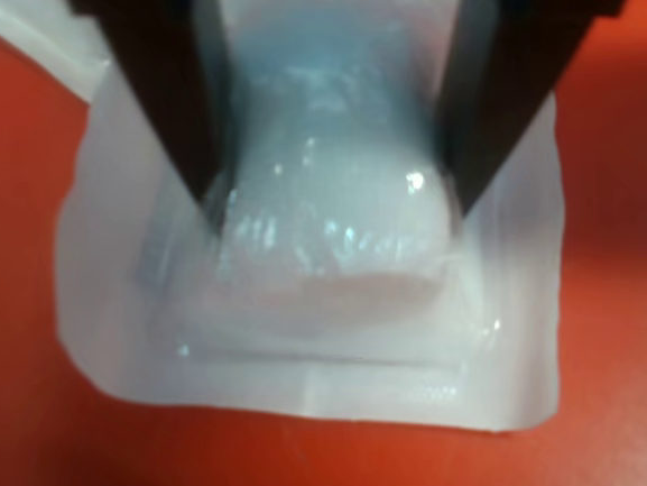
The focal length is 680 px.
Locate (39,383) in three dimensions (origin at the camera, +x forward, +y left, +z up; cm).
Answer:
(10.9, 4.5, -2.2)

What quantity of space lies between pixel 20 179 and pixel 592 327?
103 millimetres

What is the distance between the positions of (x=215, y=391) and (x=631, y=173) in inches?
2.95

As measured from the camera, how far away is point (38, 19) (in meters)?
0.137

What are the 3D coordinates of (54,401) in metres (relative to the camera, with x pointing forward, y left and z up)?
(0.107, 0.042, -0.025)

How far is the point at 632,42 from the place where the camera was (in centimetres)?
12.6

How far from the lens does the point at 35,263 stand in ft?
0.392

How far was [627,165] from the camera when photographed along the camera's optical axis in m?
0.114

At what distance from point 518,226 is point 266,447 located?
48mm

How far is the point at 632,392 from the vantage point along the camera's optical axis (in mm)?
97

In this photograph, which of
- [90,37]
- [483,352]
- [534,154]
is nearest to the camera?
[483,352]

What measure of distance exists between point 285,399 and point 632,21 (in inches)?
3.73

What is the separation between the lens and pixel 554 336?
9.8cm

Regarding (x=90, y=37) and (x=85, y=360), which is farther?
(x=90, y=37)

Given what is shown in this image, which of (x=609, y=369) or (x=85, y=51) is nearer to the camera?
(x=609, y=369)

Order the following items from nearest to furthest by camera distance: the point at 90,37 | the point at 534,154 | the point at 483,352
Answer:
the point at 483,352, the point at 534,154, the point at 90,37

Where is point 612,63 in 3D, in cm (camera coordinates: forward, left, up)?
(12.4, -5.2, 3.2)

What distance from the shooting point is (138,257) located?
10.2 centimetres

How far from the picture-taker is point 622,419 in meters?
0.096

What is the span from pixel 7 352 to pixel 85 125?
45 mm

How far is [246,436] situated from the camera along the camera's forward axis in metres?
0.100

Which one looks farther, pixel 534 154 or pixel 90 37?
pixel 90 37

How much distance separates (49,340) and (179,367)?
3.1 cm
